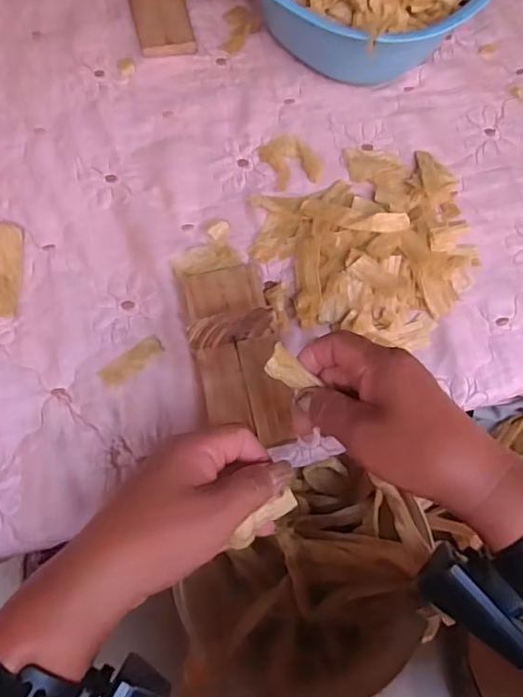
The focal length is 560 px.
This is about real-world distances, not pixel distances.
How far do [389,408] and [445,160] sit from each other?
1.187 feet

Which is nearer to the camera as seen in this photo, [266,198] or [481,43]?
[266,198]

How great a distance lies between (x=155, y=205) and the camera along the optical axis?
547 mm

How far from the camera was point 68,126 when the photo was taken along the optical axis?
583 mm

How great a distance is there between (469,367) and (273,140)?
301 millimetres

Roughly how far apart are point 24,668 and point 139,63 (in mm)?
566

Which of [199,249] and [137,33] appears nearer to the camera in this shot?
[199,249]

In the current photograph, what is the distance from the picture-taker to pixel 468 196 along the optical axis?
56.1cm

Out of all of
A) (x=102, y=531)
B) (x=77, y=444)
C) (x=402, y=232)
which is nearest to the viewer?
(x=102, y=531)

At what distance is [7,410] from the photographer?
19.05 inches

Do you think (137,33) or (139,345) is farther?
(137,33)

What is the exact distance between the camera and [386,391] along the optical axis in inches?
12.87

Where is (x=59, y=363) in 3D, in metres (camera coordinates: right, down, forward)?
(-0.175, 0.011, 0.498)

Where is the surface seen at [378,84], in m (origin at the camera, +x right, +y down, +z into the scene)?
(0.130, -0.293, 0.600)

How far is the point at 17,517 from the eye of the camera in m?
0.458

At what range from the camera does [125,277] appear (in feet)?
1.732

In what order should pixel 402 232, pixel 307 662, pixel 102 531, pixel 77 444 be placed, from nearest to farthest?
pixel 102 531 < pixel 77 444 < pixel 402 232 < pixel 307 662

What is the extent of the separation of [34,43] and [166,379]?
1.402ft

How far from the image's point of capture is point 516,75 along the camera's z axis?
0.608 meters

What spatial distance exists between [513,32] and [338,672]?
0.725m

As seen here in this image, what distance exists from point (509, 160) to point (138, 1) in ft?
1.462

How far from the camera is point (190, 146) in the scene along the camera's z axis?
1.888ft

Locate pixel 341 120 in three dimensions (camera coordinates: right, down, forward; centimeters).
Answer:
(8.6, -24.7, 58.9)
